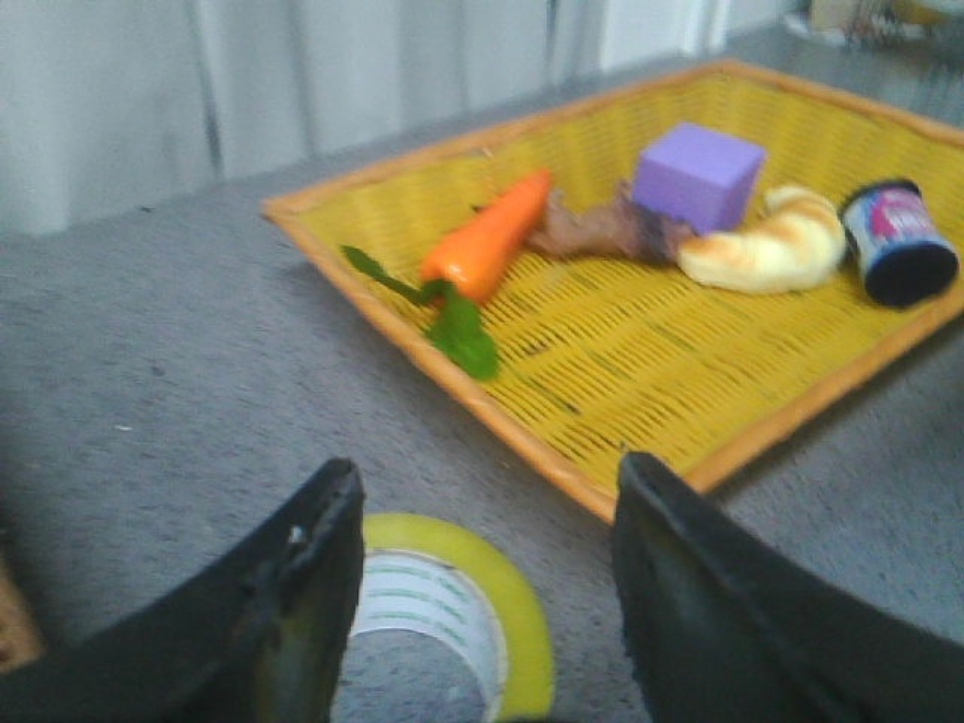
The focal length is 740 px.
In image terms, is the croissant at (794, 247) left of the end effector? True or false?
False
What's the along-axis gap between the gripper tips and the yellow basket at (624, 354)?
28 cm
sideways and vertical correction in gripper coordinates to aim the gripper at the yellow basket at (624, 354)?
Right: 8 cm and down: 8 cm
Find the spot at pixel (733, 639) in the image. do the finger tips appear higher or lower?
Higher
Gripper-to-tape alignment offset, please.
Left: 1 cm and down: 10 cm
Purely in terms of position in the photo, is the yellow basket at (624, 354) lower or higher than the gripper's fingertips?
Higher
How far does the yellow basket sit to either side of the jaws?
Right: 8 cm
